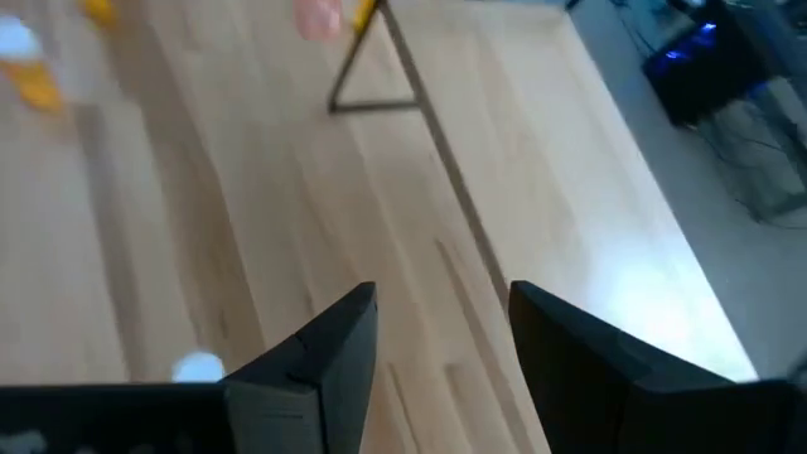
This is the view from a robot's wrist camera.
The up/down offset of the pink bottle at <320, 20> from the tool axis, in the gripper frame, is 11.0 cm up.
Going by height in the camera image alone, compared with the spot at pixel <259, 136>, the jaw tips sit lower.
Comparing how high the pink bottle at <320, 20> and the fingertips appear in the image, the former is higher.
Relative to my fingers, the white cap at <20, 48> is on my left.
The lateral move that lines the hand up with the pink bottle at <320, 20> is 10.9 cm left.
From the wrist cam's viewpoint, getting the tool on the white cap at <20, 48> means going up.
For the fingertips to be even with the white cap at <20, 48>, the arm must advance 18.1 cm.
